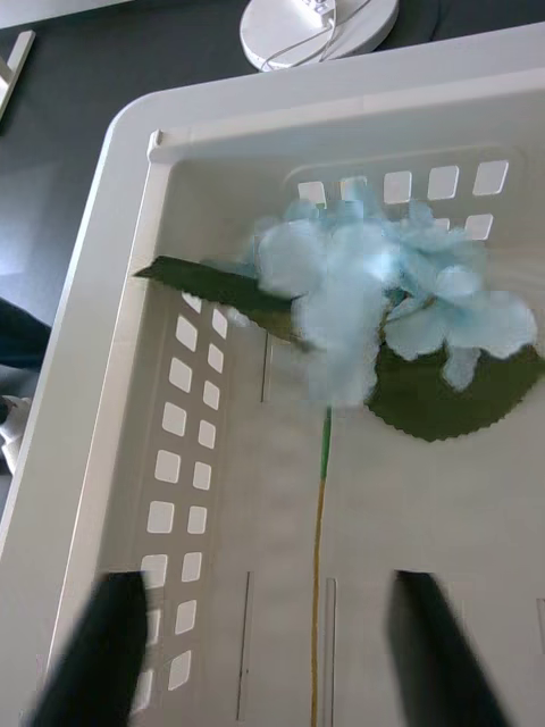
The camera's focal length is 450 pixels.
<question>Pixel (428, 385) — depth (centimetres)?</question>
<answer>26.7 cm</answer>
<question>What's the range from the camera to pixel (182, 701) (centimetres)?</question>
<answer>22.5 cm</answer>
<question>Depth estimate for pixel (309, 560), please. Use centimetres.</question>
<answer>25.7 cm</answer>
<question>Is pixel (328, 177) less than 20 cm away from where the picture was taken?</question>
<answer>no</answer>
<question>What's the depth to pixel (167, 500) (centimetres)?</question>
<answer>22.9 cm</answer>
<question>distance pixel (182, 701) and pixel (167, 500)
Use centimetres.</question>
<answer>10.2 cm</answer>
